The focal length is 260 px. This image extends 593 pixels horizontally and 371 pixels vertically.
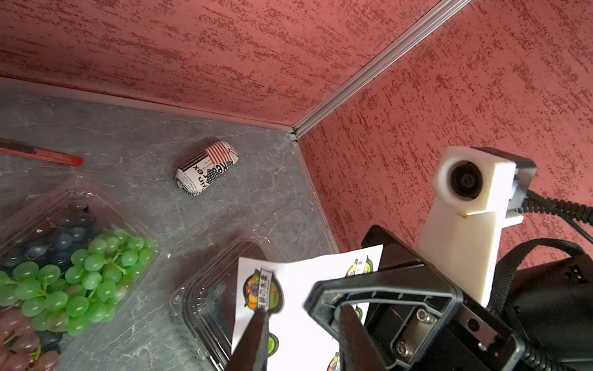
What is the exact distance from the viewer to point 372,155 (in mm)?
795

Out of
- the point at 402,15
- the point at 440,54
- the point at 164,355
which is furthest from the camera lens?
the point at 440,54

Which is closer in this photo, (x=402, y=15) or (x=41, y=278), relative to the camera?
(x=41, y=278)

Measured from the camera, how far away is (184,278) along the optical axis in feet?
1.537

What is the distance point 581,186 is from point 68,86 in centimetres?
99.1

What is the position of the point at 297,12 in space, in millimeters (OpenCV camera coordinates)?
(3, -309, 487)

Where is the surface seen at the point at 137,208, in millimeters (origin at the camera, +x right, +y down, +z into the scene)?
(-266, 35, 458)

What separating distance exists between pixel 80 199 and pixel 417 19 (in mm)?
778

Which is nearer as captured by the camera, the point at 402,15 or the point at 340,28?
the point at 340,28

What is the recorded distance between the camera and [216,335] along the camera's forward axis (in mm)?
388

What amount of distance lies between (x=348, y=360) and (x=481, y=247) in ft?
0.383

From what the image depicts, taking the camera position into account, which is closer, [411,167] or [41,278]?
[41,278]

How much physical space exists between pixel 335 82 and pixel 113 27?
553mm

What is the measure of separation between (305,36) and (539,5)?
0.508m

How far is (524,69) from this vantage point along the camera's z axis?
55.7cm

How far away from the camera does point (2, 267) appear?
28.5 centimetres

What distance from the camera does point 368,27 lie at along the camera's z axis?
1.983 feet

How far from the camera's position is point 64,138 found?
16.55 inches

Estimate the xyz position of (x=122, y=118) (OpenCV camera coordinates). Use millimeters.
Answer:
(-323, -118, 496)

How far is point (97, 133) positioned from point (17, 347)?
0.977 feet

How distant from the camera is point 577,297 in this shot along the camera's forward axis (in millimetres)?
166

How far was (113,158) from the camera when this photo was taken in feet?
1.510

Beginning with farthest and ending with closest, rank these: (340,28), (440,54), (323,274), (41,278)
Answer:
1. (440,54)
2. (340,28)
3. (41,278)
4. (323,274)
